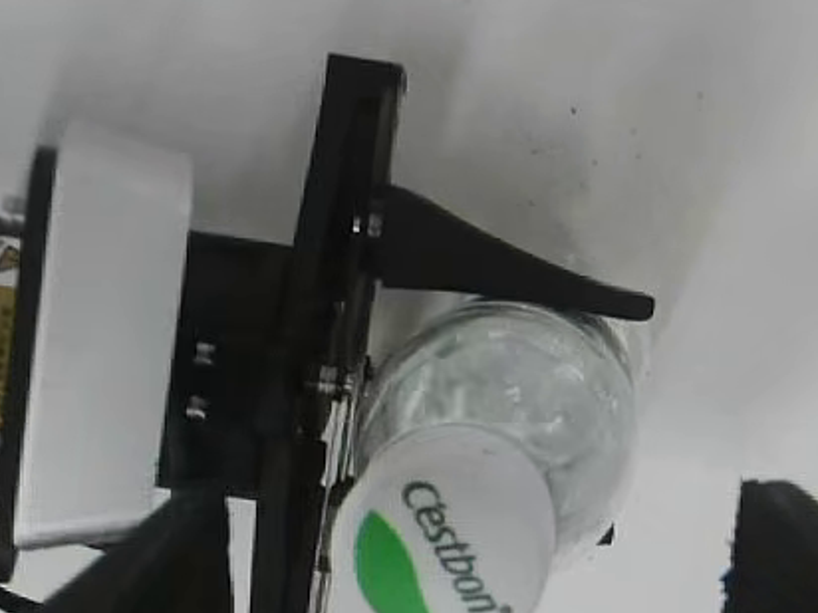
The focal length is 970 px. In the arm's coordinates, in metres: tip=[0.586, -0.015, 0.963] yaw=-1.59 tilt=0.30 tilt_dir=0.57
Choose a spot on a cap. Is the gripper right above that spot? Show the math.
Cap: at (441, 542)
Spot straight below the gripper: (499, 518)
Offset right in the image ≈ -0.008 m
Offset up in the image ≈ -0.004 m
Image right, in the arm's axes = (cos(yaw), sin(yaw)) = (cos(-1.59), sin(-1.59)) = (-0.019, -1.000)
Image up, in the arm's axes = (-sin(yaw), cos(yaw)) = (1.000, -0.019)
Move = offset right * image right + offset up * image up = -0.008 * (-0.019, -1.000) + (-0.004) * (1.000, -0.019) = (-0.004, 0.008) m
Target = tip + move = (0.586, -0.015) + (-0.004, 0.008) = (0.582, -0.007) m
Distance to move = sqrt((-0.004)^2 + 0.008^2) = 0.009 m
Lined up (within 0.02 m)? 0.009 < 0.02, so yes
